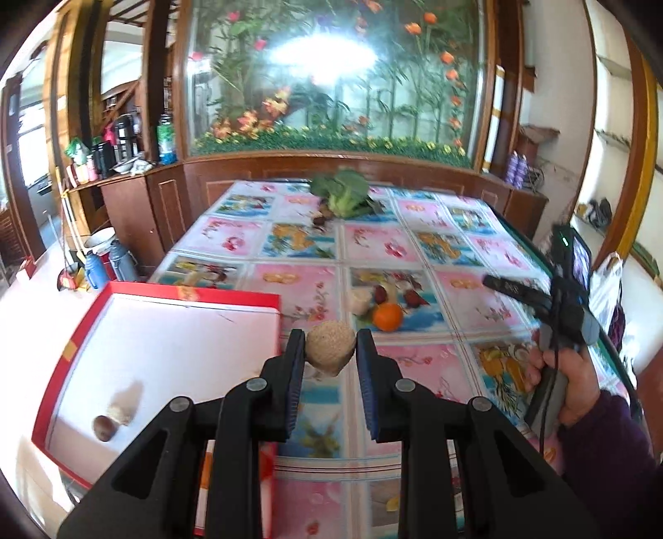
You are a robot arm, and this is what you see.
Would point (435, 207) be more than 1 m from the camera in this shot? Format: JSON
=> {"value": false}
